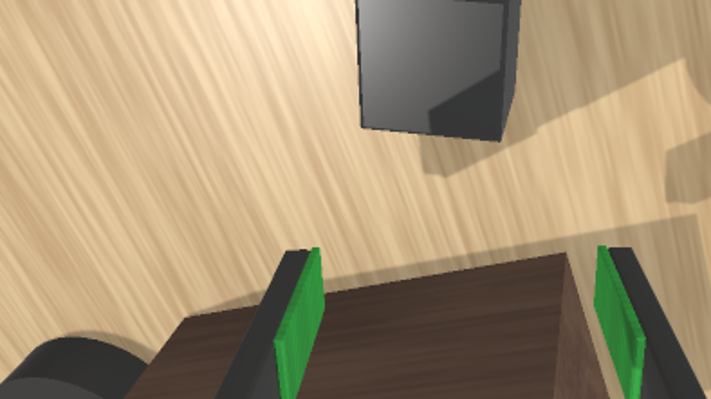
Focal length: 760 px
Measured from the fingertips, the cube at (439, 46) is four centimetres away.
My fingers reach the surface at (36, 98) once I move ten centimetres to the left, two centimetres up and five centimetres forward.
The approach-axis offset between the TCP and the surface at (85, 76) is five centimetres.
For a straight-on approach to the surface at (85, 76), shift the end effector nine centimetres to the left and three centimetres up.
